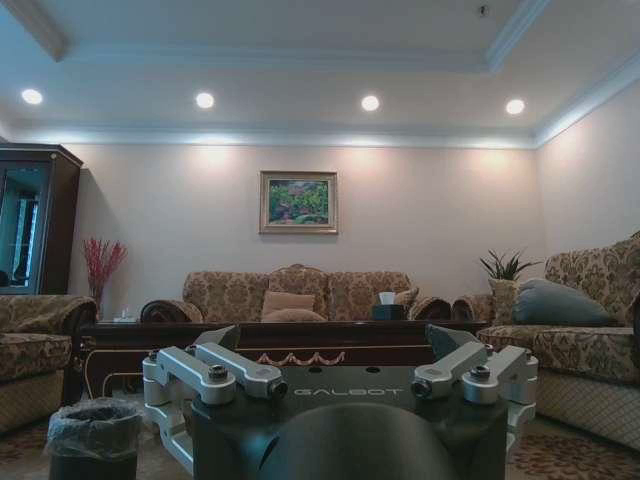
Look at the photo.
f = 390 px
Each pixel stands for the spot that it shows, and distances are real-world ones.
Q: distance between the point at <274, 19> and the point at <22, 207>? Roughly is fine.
2.8 metres.
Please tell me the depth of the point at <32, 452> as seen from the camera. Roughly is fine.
1.6 metres.
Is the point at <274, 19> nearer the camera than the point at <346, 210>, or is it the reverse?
The point at <274, 19>.
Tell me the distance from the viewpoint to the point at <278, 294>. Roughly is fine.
3.5 metres.
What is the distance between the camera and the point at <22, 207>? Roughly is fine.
3.5 metres.
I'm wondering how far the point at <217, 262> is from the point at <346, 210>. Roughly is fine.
1.4 metres.
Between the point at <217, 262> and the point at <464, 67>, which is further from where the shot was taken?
The point at <217, 262>.
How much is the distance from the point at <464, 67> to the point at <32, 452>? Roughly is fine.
3.7 metres.
